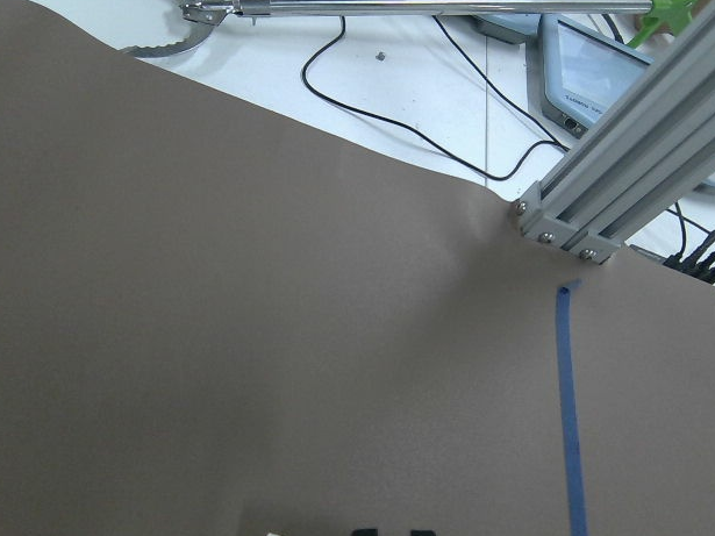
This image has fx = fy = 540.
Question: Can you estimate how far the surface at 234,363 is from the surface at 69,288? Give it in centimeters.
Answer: 7.9 centimeters.

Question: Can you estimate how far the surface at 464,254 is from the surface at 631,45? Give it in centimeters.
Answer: 70.9 centimeters.

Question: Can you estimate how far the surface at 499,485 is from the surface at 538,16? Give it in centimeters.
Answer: 66.4 centimeters.

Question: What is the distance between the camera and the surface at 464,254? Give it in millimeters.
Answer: 336 millimeters.

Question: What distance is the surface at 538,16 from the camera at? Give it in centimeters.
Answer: 72.5 centimeters.

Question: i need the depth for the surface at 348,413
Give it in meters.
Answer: 0.253 meters.

